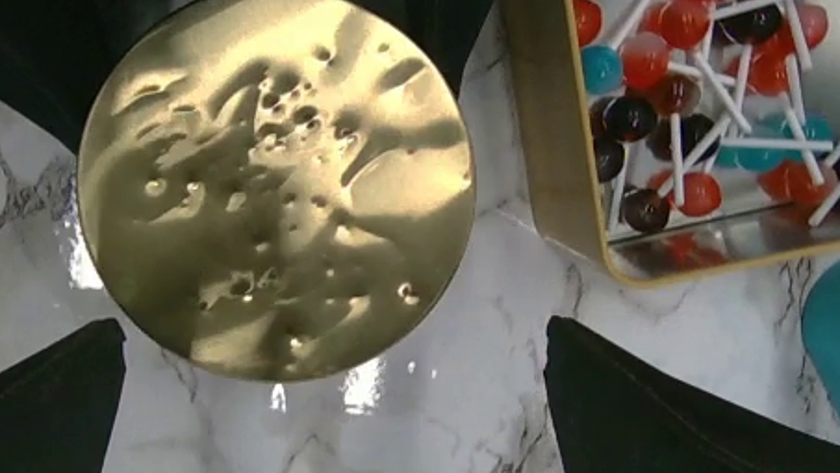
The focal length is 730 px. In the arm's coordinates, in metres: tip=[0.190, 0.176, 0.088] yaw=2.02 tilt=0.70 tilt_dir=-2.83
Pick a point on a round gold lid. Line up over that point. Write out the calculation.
Round gold lid: at (275, 191)
Spot straight below the gripper: (330, 333)
Error right in the image ≈ -0.011 m
Error up in the image ≈ 0.030 m
Image right, in the arm's axes = (cos(yaw), sin(yaw)) = (cos(2.02), sin(2.02)) = (-0.434, 0.901)
Image up, in the arm's axes = (-sin(yaw), cos(yaw)) = (-0.901, -0.434)
Move = error right * image right + error up * image up = -0.011 * (-0.434, 0.901) + 0.030 * (-0.901, -0.434) = (-0.022, -0.023) m
Goal = tip + move = (0.190, 0.176) + (-0.022, -0.023) = (0.168, 0.153) m
Distance to move = sqrt((-0.022)^2 + (-0.023)^2) = 0.032 m
Already lined up (within 0.02 m)? 0.032 >= 0.02, so no
